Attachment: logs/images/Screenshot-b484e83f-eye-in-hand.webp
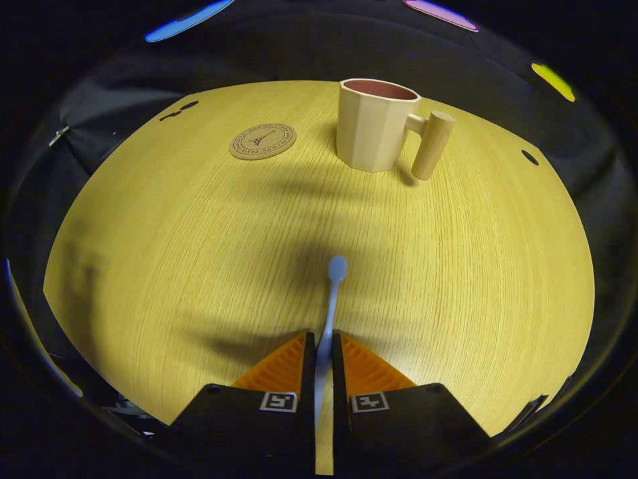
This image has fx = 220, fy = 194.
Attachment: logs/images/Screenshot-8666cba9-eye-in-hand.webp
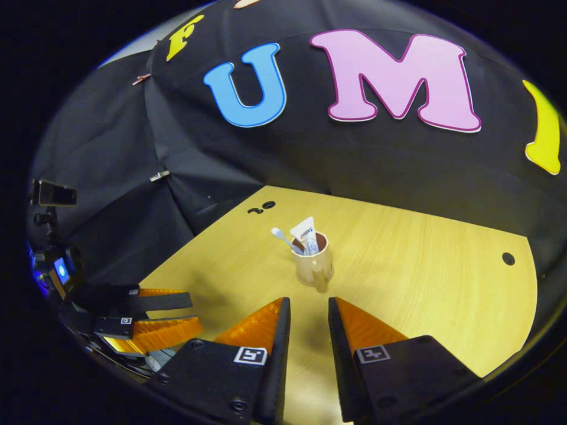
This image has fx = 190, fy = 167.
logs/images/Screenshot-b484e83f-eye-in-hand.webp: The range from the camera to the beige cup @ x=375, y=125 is 15.5 centimetres.
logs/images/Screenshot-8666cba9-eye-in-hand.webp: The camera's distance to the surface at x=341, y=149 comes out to 48.8 centimetres.
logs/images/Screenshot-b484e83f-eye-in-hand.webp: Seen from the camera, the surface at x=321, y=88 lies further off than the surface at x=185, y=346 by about 19.7 centimetres.
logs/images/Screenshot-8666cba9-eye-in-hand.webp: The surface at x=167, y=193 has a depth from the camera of 91.1 centimetres.
